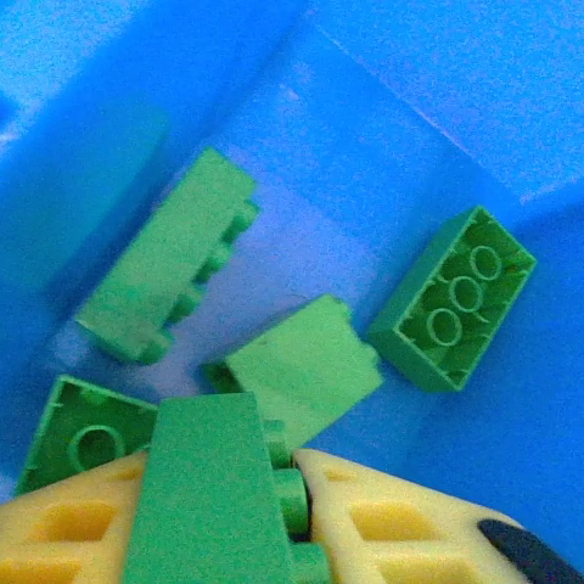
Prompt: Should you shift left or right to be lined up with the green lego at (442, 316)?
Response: Right.

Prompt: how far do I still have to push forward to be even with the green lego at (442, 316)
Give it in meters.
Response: Still 0.076 meters.

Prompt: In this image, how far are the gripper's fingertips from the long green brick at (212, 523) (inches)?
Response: The gap is 1.6 inches.

